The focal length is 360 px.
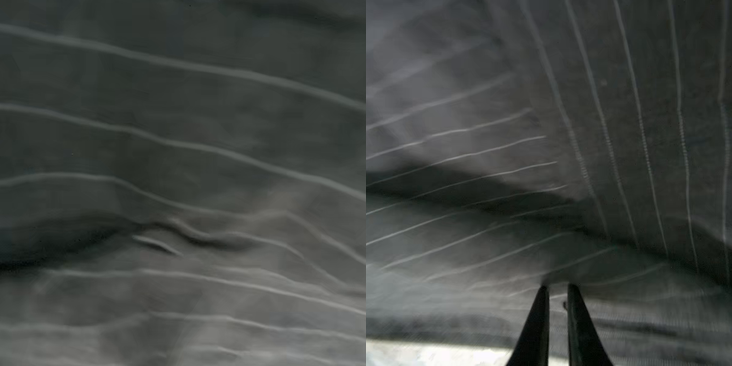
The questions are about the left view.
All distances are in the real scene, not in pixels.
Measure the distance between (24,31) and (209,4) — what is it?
2.5 centimetres

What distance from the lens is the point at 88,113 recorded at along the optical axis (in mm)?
57

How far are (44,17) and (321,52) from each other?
0.130 feet

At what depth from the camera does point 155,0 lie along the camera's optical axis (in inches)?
1.92

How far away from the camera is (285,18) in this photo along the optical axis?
0.181 feet

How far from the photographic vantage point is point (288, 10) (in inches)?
2.15

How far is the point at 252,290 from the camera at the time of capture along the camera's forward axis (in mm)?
100

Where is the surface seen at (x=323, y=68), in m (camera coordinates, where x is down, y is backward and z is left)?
(-0.016, -0.061, -0.020)

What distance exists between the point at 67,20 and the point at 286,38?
31 mm

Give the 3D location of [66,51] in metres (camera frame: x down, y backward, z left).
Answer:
(-0.018, -0.049, 0.017)

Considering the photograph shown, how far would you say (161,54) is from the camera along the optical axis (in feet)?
0.18

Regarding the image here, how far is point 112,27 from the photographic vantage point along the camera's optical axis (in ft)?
0.16

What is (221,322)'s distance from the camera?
4.16 inches

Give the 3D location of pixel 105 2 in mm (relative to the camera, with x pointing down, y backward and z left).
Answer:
(-22, -47, 10)

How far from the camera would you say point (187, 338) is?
0.11 meters
